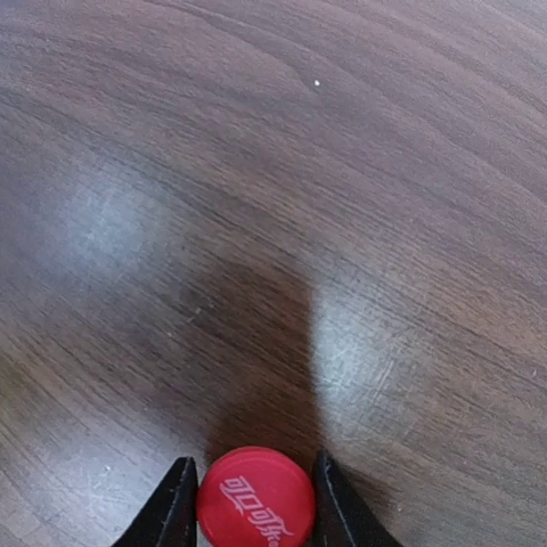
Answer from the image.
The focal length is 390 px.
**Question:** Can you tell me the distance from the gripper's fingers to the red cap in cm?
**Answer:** About 1.0 cm.

